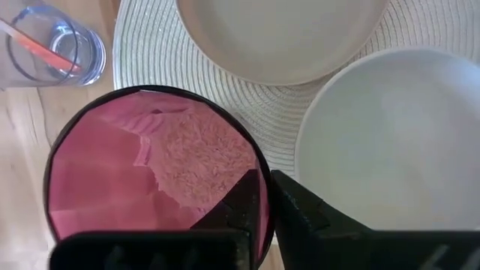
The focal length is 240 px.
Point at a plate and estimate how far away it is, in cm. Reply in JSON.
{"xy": [279, 41], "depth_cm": 22.7}
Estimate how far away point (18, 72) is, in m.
0.235
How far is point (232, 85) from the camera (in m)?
0.236
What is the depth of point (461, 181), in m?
0.193
